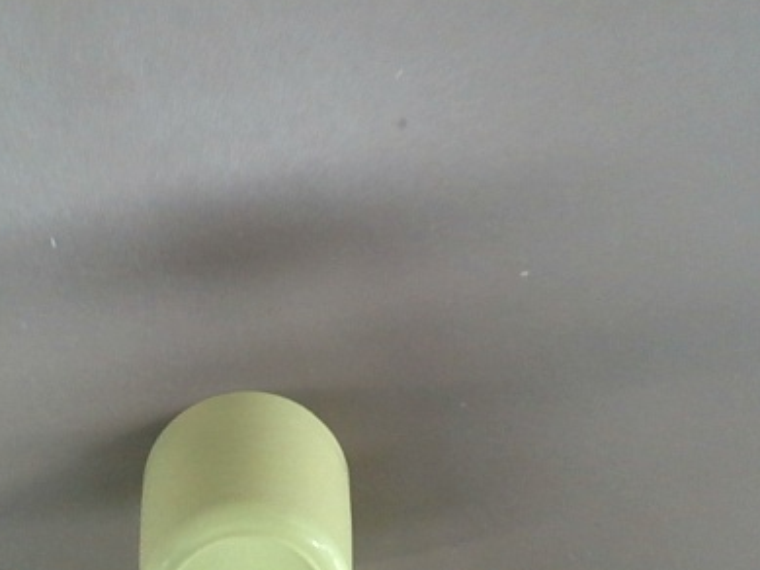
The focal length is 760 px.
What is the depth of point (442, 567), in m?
0.29
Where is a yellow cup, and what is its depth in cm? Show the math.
Pixel: (245, 551)
Edges: (141, 544), (350, 544)
Size in pixels = 350 - 141 = 209 px
Actual size: about 5.9 cm
Distance = focal length * actual size / size in pixels = 760 * 5.9 / 209 = 21.5 cm
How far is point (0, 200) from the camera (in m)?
0.26
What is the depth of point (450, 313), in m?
0.28
